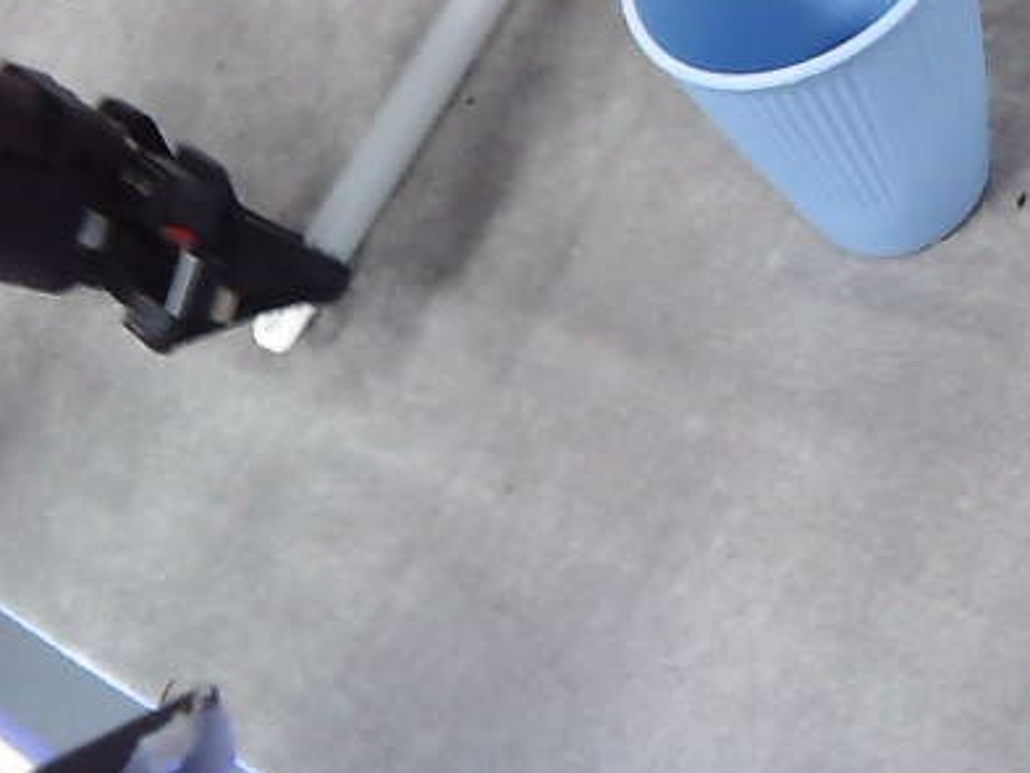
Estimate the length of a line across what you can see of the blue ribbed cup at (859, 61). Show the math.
True span ≈ 8.2 cm
Edge pixels: (656, 61), (984, 61)
Apparent span = 984 − 656 = 328 px
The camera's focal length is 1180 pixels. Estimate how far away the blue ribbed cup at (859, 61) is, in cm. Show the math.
Depth = focal length × true span / apparent span = 1180 × 8.2 / 328 = 29.5 cm
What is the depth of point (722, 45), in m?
0.317
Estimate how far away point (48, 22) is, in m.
0.581
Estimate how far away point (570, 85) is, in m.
0.429
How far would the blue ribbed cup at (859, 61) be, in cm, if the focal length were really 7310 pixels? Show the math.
Depth = focal length × true span / apparent span = 7310 × 8.2 / 328 = 182.7 cm
